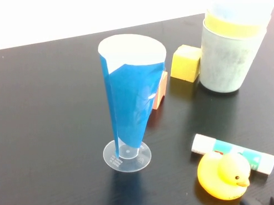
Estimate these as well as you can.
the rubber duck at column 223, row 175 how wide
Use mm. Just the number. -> 49
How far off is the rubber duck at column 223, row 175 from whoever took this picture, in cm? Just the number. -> 31.9
